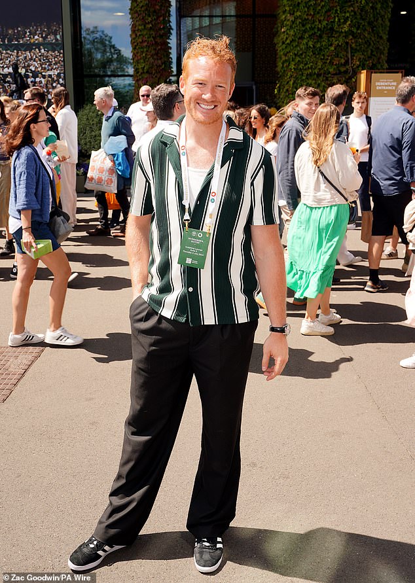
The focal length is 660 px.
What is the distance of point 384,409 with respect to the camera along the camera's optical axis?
177 inches

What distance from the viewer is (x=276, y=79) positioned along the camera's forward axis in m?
18.8

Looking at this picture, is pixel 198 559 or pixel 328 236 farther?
pixel 328 236

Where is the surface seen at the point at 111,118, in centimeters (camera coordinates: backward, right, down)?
(-995, -145, -263)

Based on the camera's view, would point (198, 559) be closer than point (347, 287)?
Yes

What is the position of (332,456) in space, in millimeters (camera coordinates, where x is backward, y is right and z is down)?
(-3832, 728, 962)

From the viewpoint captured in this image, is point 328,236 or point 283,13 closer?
point 328,236

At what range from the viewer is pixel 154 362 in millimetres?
2713

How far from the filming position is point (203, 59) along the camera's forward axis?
8.24 ft

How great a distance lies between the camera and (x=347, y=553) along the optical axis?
2992mm

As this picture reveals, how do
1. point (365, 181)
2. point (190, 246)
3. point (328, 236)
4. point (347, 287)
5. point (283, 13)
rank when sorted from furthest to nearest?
1. point (283, 13)
2. point (365, 181)
3. point (347, 287)
4. point (328, 236)
5. point (190, 246)

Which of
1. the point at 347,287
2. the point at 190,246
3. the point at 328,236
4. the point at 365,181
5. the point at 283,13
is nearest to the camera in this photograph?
the point at 190,246

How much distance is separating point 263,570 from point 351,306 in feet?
14.4

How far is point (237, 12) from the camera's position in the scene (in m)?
18.7

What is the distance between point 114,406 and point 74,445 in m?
0.58

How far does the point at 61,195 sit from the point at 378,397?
6957 mm

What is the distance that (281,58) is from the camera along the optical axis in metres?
16.9

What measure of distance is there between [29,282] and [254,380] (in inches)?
81.1

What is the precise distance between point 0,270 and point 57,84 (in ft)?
34.1

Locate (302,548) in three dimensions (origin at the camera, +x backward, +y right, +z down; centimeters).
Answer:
(-303, 44, 119)

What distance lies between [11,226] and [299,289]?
2594 millimetres

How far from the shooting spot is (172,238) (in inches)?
103

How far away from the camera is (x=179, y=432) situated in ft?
13.5
